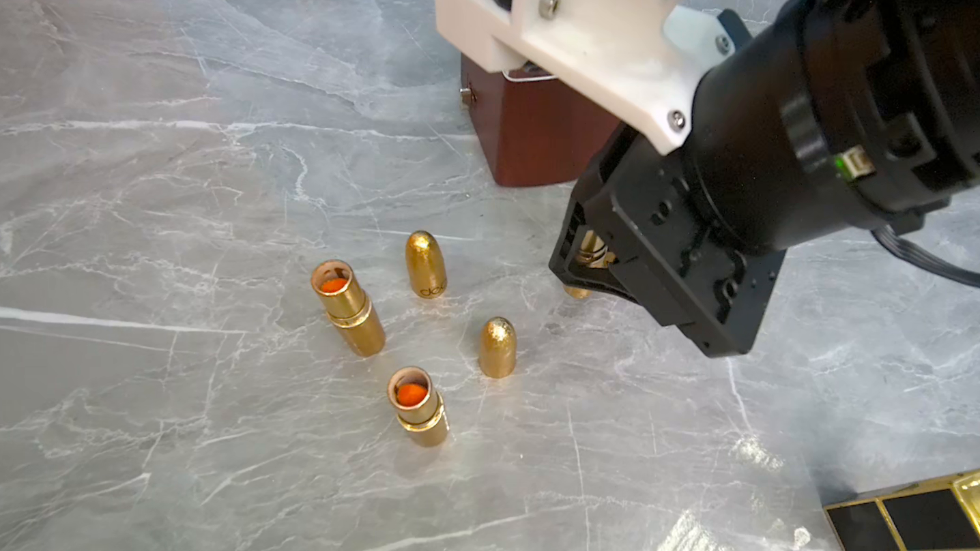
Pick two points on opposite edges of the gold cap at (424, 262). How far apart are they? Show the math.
True size ≈ 3.7 cm
Edges: (417, 230), (432, 297)
Size in pixels = √((432 − 417)² + (297 − 230)²) = 69 px
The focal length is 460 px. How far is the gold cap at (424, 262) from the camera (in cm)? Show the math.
Distance = focal length × true size / size in pixels = 460 × 3.7 / 69 = 24.7 cm
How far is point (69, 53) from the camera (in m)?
0.298
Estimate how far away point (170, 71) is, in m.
0.300
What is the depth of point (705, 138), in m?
0.132
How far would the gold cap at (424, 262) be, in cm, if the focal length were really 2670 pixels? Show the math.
Distance = focal length × true size / size in pixels = 2670 × 3.7 / 69 = 143.2 cm
